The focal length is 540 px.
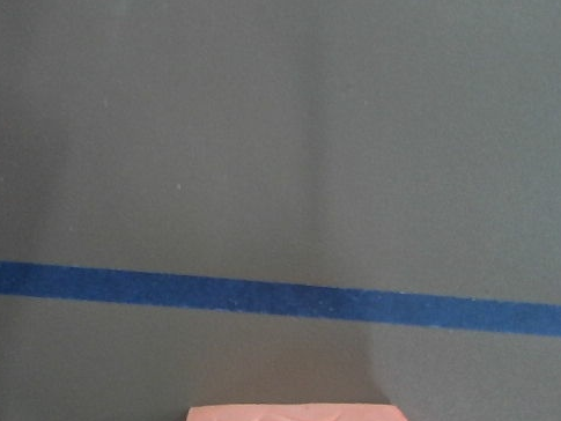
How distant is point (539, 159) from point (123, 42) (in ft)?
0.428

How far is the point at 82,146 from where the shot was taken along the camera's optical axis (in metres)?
0.155

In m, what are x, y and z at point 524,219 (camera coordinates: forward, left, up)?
(0.169, -0.075, -0.003)

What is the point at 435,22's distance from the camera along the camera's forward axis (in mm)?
166

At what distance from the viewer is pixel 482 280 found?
0.167 m

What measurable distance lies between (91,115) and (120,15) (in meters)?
0.030

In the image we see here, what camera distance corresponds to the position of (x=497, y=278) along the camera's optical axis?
0.551 ft

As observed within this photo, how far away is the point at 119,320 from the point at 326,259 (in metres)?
0.064

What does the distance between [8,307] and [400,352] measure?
117 mm

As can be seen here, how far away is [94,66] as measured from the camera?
0.155 metres

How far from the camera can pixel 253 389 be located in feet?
0.525

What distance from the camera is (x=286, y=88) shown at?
0.529 feet

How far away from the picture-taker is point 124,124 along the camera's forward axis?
6.15 inches

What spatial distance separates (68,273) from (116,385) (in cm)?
3.6

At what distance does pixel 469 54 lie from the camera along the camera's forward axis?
0.547 ft

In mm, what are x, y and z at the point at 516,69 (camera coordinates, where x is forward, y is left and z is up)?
(168, -72, 43)

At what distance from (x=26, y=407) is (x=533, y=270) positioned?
158mm

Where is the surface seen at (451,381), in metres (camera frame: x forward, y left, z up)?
(0.166, -0.053, -0.053)
